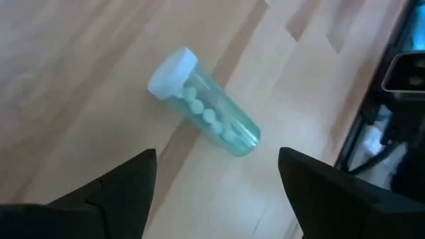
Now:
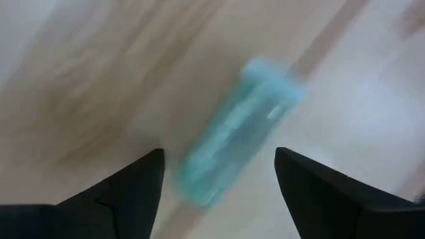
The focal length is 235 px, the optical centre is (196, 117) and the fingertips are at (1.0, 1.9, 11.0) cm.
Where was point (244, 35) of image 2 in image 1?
[177, 34]
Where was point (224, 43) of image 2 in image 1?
[161, 41]
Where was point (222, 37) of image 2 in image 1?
[159, 36]
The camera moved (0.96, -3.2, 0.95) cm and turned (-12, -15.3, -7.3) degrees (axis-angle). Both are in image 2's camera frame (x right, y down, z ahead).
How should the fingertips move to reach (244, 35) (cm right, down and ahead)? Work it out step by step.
Same point in image 1: (177, 34)
Lens distortion: small
Corrected for the turn = (177, 34) rotated by (12, 15.3, 7.3) degrees = (257, -27)
Shift in y = -27 − 35 = -62 px
Pixels from centre = -27 − 117 = -144 px
Depth = (focal length × move down − pixels from centre × move ahead) / shift = (235 × (-3.2) − (-144) × 0.95) / (-62) = (-752 − (-136.8)) / (-62) = -615.2 / (-62) = 9.9 cm
Right of the camera = (x − centre x) × depth / focal length = (244 − 196) × 9.9 / 235 = 2.0 cm
Down from the camera = (y − centre y) × depth / focal length = (35 − 117) × 9.9 / 235 = -3.5 cm
Offset = (right, down, depth) − fingertips = (2.0, -3.5, 9.9) − (1.0, 1.9, 11.0) = (1.0, -5.4, -1.1) cm
Between the fingers? no
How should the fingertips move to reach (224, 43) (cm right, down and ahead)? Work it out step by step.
Same point in image 1: (161, 41)
Lens distortion: small
Corrected for the turn = (161, 41) rotated by (12, 15.3, 7.3) degrees = (238, -19)
Shift in y = -19 − 43 = -62 px
Pixels from centre = -19 − 117 = -136 px
Depth = (focal length × move down − pixels from centre × move ahead) / shift = (235 × (-3.2) − (-136) × 0.95) / (-62) = (-752 − (-129.2)) / (-62) = -622.8 / (-62) = 10.0 cm
Right of the camera = (x − centre x) × depth / focal length = (224 − 196) × 10.0 / 235 = 1.2 cm
Down from the camera = (y − centre y) × depth / focal length = (43 − 117) × 10.0 / 235 = -3.1 cm
Offset = (right, down, depth) − fingertips = (1.2, -3.1, 10.0) − (1.0, 1.9, 11.0) = (0.2, -5.0, -1.0) cm
Between the fingers? no
